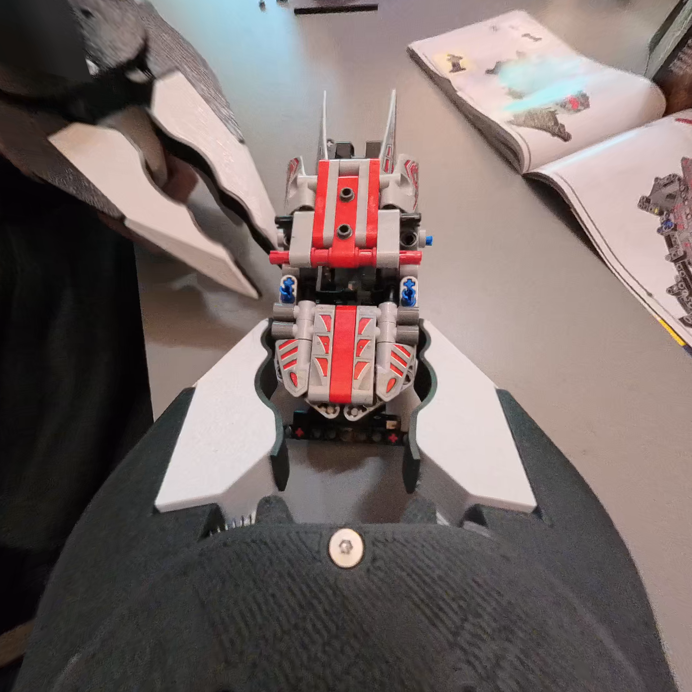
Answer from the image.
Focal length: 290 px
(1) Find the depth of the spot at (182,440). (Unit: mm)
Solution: 73mm
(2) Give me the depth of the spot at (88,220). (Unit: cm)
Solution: 23.0cm
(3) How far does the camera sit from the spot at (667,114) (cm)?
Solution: 23.0cm
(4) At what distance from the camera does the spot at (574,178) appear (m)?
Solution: 0.203m
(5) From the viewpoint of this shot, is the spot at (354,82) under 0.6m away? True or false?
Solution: True
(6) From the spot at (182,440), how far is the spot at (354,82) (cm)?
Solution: 35.3cm
